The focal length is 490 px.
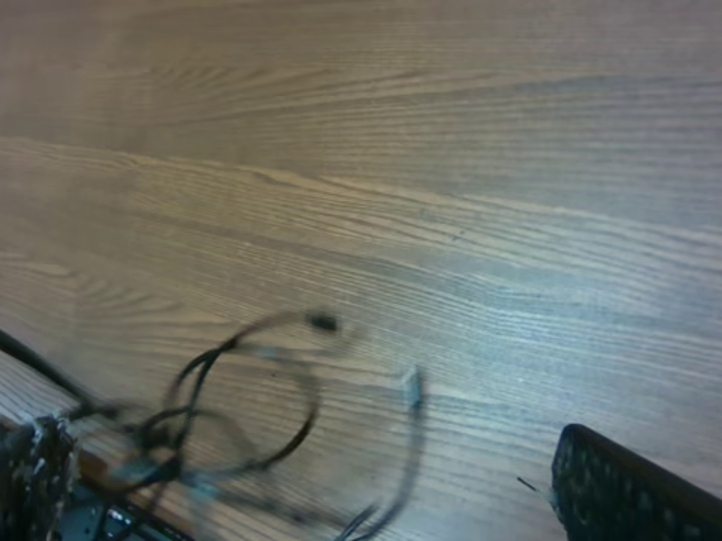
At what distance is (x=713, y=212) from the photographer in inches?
14.63

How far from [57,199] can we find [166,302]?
25.7 centimetres

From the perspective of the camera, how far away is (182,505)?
0.455 metres

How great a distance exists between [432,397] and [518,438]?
6.9cm

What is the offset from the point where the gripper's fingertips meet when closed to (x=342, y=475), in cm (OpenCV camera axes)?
(-0.8, 13.9, 31.8)

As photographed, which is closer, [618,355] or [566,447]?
[566,447]

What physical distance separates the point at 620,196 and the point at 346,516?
33.7 cm

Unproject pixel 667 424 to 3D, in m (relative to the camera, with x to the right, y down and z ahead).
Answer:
(0.208, 0.105, 0.350)

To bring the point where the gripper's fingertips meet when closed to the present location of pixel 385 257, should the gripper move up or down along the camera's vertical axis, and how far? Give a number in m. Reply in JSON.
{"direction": "up", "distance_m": 0.046}

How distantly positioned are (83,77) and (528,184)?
0.626 m

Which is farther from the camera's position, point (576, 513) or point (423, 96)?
point (423, 96)

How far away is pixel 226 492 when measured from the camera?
17.48 inches

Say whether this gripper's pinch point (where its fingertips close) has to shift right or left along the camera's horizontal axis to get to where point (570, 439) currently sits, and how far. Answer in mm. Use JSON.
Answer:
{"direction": "right", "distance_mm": 47}

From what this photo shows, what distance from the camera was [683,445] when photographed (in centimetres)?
34.5

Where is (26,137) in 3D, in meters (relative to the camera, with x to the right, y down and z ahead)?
(-0.497, -0.198, 0.680)

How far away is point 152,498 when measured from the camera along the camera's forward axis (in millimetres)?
467

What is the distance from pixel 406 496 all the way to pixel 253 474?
14.2cm

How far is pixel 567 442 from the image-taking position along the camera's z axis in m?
0.095

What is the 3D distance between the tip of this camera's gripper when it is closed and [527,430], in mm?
323

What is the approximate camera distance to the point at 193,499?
0.453 m

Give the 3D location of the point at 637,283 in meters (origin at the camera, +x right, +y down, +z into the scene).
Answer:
(0.203, 0.009, 0.377)

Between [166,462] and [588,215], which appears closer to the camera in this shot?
[588,215]

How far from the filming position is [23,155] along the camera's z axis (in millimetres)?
672

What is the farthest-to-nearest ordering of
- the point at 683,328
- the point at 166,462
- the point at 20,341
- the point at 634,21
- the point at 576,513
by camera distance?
the point at 20,341
the point at 166,462
the point at 634,21
the point at 683,328
the point at 576,513

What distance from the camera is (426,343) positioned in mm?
416

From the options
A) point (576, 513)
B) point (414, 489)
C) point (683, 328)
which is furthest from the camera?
point (414, 489)

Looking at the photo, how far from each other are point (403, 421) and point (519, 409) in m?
0.091
